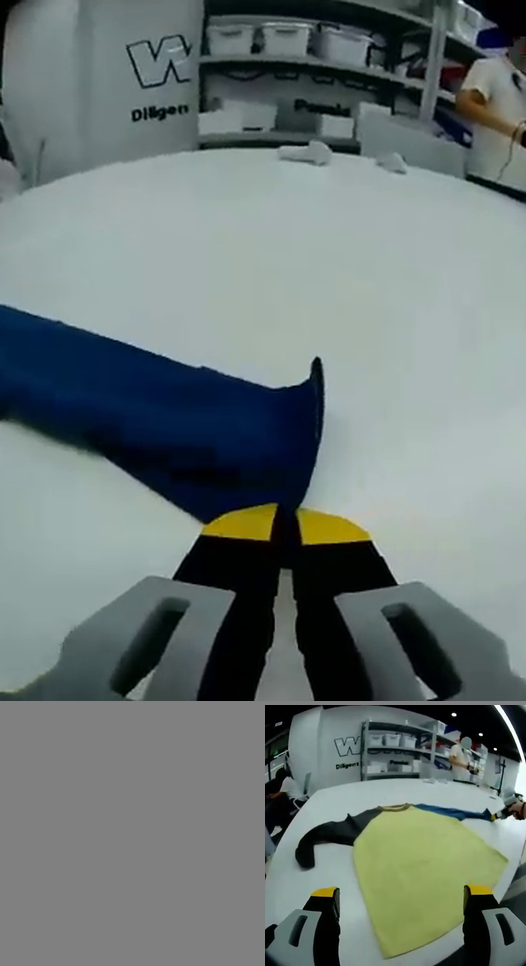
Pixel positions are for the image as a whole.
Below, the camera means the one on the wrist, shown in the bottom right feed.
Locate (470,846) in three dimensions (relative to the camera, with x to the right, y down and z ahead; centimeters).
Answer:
(20.8, 3.0, 27.0)

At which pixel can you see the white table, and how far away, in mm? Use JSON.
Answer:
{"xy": [333, 797], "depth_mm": 593}

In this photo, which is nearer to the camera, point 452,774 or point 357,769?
point 452,774

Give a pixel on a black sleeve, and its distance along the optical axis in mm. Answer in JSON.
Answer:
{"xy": [327, 835], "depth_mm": 272}

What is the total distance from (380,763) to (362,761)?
1.512ft

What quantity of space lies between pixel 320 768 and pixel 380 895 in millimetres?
2739

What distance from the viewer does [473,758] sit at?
9.610 ft

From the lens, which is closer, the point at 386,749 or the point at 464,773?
the point at 464,773

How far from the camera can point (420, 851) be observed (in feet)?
0.836

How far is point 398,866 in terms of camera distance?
22.0cm

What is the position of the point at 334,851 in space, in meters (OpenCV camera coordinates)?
(-0.148, 0.037, 0.250)

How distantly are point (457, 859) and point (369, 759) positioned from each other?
2749 mm

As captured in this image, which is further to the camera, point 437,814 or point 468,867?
point 437,814

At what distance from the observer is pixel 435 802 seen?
53.7cm

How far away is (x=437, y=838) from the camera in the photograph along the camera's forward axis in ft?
0.969

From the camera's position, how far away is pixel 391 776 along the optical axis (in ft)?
8.255

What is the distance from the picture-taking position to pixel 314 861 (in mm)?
216

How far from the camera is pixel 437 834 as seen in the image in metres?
0.311

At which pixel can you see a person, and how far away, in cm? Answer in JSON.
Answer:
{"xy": [460, 759], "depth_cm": 126.7}

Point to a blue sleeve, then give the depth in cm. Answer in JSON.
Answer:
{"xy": [452, 814], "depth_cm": 41.5}

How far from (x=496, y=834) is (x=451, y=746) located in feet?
11.950
